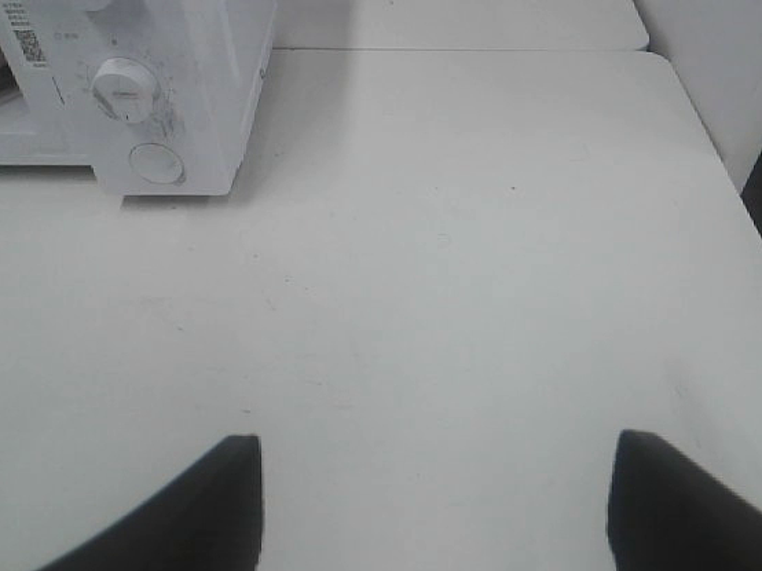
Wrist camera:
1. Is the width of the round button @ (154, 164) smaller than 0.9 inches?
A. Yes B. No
B.
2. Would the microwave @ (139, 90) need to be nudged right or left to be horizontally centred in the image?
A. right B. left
A.
